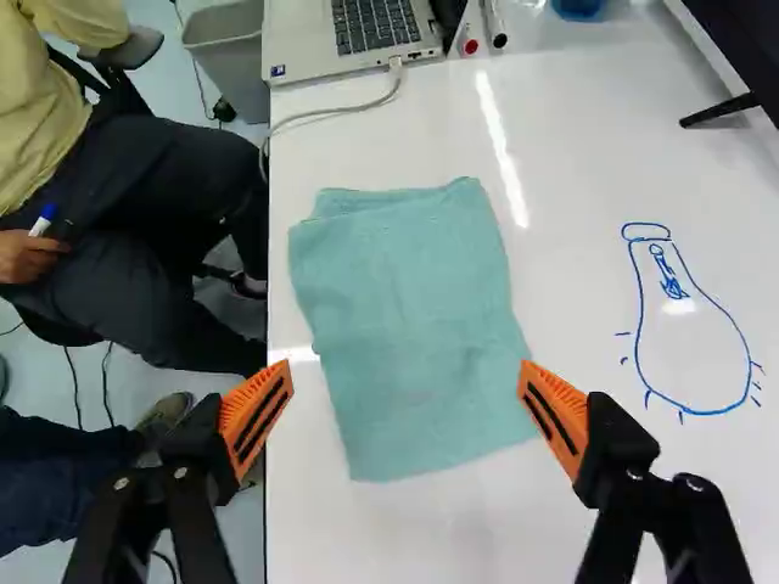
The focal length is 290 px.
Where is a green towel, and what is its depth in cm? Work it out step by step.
Location: (407, 305)
Edge pixels: (381, 191), (445, 469)
Size in pixels = sqrt((445 - 381)^2 + (469 - 191)^2) = 285 px
True size: about 24.3 cm
Distance from the camera = focal length * true size / size in pixels = 290 * 24.3 / 285 = 24.7 cm
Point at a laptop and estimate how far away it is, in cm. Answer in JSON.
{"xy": [354, 33], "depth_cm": 36.1}
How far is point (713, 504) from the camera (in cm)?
9.1
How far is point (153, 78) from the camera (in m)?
1.58
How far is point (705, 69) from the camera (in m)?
0.32
